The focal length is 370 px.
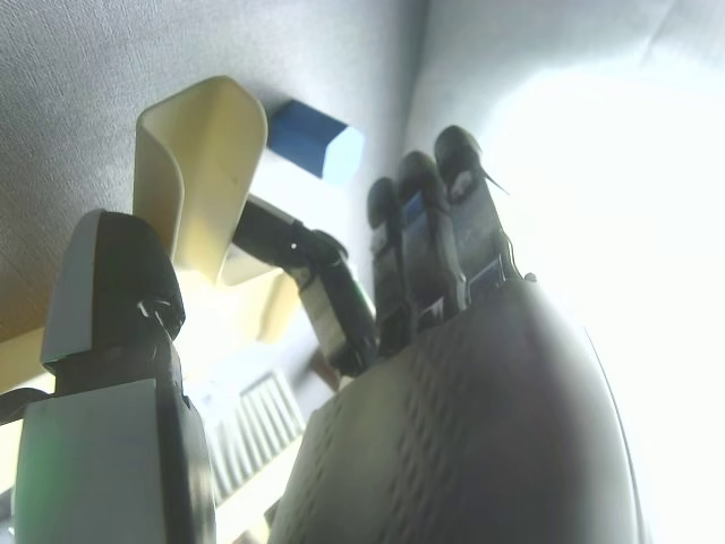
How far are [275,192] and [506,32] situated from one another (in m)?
0.162

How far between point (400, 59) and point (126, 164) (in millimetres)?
180

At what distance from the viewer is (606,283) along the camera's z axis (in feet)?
0.969

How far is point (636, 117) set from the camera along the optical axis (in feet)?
0.655

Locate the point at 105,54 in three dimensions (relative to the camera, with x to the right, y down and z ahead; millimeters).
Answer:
(-86, -71, 111)

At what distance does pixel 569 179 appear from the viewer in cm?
25.1

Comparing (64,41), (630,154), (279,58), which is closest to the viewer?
(64,41)

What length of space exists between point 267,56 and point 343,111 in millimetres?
67

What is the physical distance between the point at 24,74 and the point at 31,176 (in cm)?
2.9

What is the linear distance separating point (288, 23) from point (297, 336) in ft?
0.747

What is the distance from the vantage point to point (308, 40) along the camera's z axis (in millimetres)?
172

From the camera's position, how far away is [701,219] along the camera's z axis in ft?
0.702

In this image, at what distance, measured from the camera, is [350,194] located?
0.895ft

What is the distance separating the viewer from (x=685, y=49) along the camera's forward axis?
0.167 metres

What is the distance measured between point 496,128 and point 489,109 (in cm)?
1.4

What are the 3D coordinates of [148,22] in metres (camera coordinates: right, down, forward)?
(-0.075, -0.085, 0.115)

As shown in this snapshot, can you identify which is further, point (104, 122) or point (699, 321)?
point (699, 321)

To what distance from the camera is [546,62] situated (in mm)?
211

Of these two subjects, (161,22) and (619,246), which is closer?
(161,22)

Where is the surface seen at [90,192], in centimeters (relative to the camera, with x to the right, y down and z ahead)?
(-10.3, -3.4, 12.8)

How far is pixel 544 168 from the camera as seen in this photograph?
0.256m

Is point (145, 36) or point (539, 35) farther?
point (539, 35)

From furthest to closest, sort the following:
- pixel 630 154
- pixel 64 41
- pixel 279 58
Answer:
pixel 630 154, pixel 279 58, pixel 64 41
